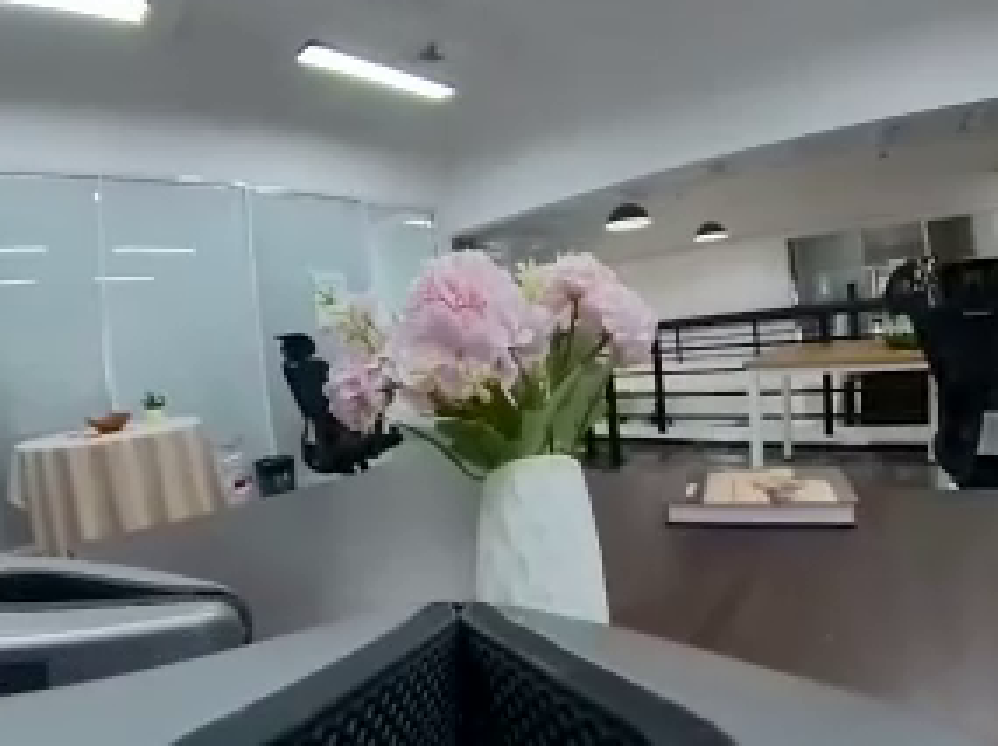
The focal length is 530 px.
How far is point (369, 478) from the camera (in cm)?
106.7
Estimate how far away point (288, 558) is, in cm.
66.3
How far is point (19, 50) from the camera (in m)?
2.593
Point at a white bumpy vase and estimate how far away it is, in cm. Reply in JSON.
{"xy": [537, 541], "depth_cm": 24.7}
